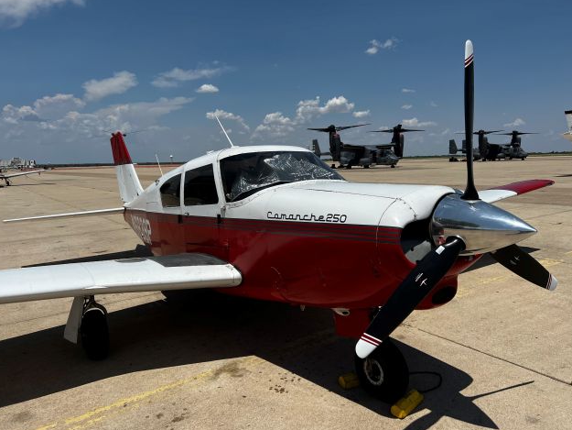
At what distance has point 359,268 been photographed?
3.47 meters

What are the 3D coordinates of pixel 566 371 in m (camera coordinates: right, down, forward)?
(2.63, 1.47, 3.85)

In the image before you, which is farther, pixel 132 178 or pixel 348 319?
pixel 132 178

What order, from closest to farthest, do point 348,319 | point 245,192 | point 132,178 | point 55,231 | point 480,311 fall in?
point 348,319, point 245,192, point 480,311, point 132,178, point 55,231

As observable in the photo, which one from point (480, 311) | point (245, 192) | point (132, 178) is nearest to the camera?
point (245, 192)

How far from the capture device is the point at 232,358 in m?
4.42

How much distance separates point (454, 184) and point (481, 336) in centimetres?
2121

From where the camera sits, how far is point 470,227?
3068 millimetres

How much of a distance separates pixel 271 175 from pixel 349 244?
5.21 ft

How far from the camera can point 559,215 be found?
12.7 metres

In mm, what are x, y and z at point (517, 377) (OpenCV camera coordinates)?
(2140, 1497, 3784)

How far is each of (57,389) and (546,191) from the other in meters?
21.9

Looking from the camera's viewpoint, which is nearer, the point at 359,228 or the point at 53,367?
the point at 359,228

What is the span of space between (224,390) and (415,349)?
6.77 ft

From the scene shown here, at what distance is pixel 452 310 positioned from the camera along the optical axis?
5.53 metres

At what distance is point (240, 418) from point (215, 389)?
1.78ft

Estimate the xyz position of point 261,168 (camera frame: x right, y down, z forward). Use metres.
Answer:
(-0.29, -0.55, 4.81)

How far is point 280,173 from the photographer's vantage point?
4.75 metres

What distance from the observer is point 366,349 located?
114 inches

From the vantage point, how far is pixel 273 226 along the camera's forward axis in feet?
13.5

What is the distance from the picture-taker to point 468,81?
351 centimetres

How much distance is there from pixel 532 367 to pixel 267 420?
262 cm

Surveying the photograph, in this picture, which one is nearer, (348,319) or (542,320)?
(348,319)
